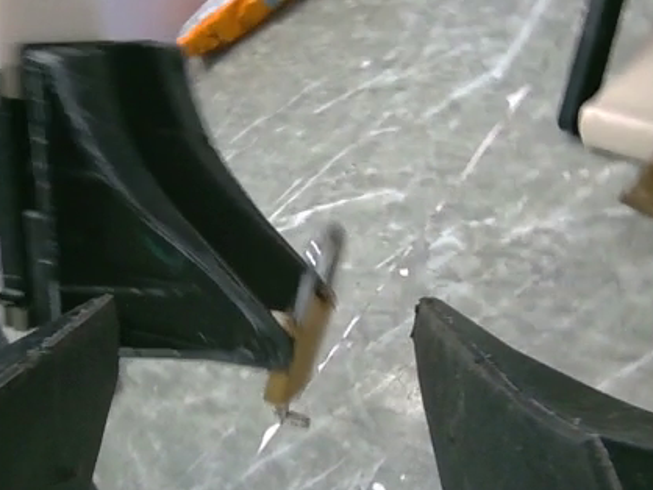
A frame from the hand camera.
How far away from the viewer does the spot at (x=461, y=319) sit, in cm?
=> 12.7 cm
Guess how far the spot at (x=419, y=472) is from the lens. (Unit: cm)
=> 33.8 cm
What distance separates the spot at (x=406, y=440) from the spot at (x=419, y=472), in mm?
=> 19 mm
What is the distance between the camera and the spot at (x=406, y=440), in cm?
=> 35.2 cm
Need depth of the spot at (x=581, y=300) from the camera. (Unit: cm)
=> 34.9 cm
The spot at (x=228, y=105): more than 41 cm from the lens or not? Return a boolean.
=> true
